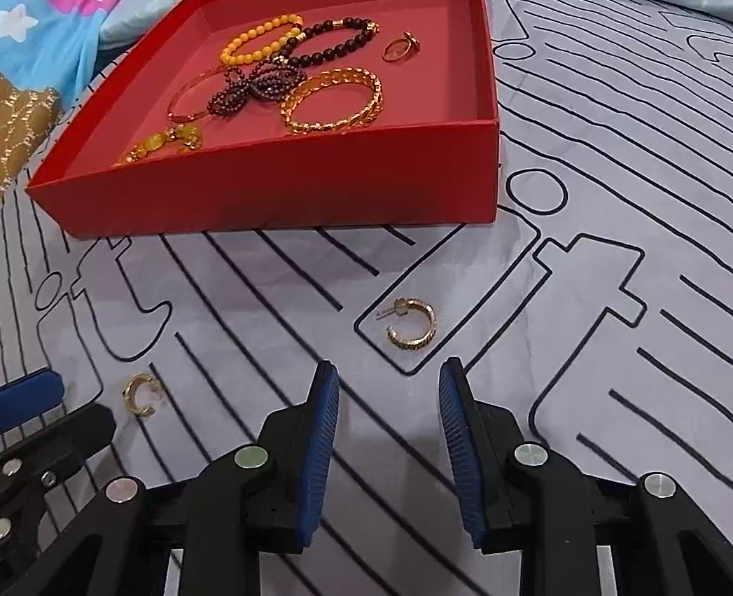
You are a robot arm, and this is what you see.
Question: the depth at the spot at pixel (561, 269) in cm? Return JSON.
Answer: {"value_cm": 14.7}

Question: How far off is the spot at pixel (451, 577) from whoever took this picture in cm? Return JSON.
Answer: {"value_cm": 10.8}

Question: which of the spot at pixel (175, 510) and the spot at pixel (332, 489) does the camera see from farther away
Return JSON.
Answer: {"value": "spot at pixel (332, 489)"}

